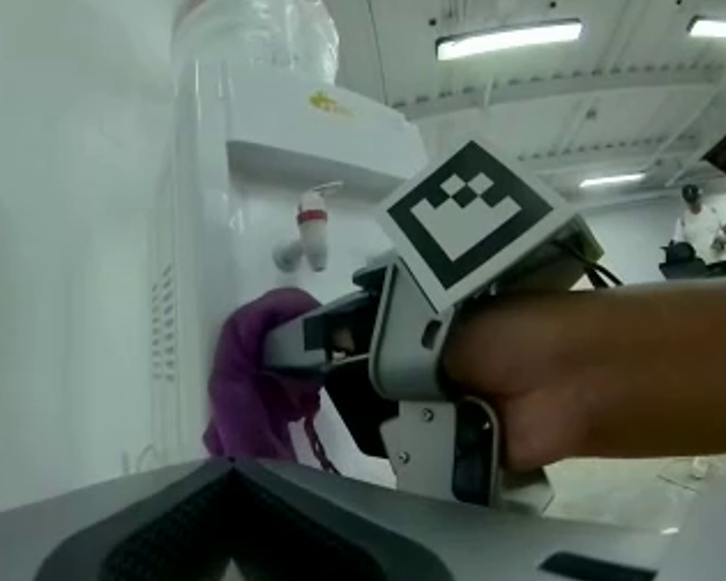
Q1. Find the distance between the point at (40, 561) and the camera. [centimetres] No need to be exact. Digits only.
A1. 4

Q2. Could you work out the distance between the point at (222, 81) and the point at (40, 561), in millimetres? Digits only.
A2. 348

